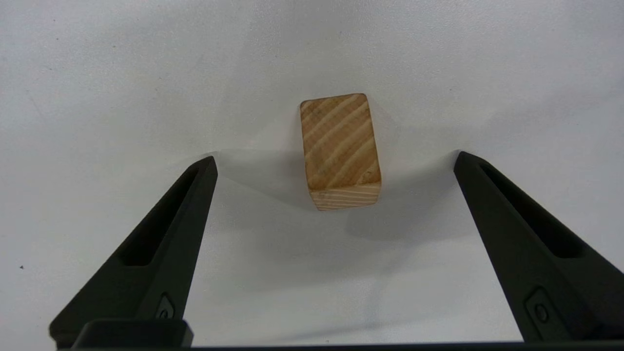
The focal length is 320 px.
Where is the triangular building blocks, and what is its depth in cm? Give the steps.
Pixel: (339, 150)
Opposite edges: (304, 157), (376, 147)
Size in pixels = √((376 − 304)² + (157 − 147)²) = 73 px
True size ≈ 2.5 cm
Depth = focal length × true size / size in pixels = 320 × 2.5 / 73 = 11.0 cm
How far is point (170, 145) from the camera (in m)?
0.126
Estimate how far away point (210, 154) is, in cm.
12.7
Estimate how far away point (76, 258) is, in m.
0.155
